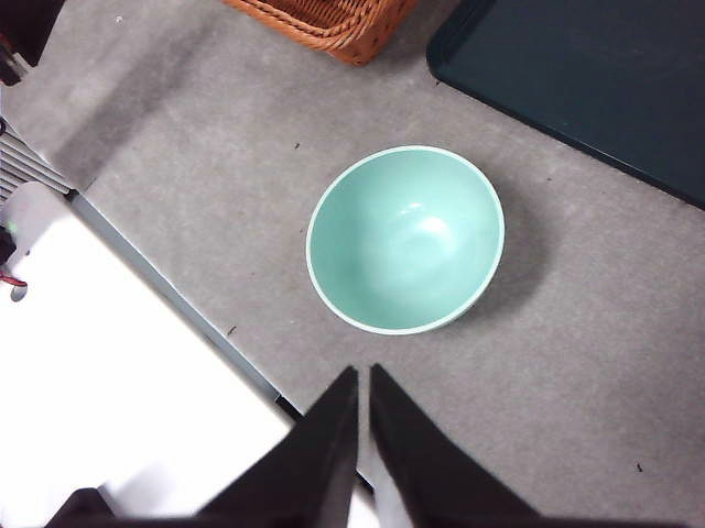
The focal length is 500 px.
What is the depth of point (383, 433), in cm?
9.1
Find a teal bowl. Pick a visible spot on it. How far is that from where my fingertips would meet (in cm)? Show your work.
Where the fingertips would meet: pixel (365, 381), depth: about 12.3 cm
Teal bowl: pixel (404, 237), depth: about 34.6 cm
Forward = object depth - fingertip depth = 34.6 - 12.3 = 22.3 cm
Right of the fingertips: about 2.9 cm
Down from the fingertips: about -4.8 cm
Total distance = sqrt(forward^2 + right^2 + down^2) = sqrt(22.3^2 + 2.9^2 + (-4.8)^2) = 23.0 cm
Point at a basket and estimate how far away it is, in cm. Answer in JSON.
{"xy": [350, 30], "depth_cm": 35.1}
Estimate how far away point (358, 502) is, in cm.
30.8
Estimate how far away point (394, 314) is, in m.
0.311
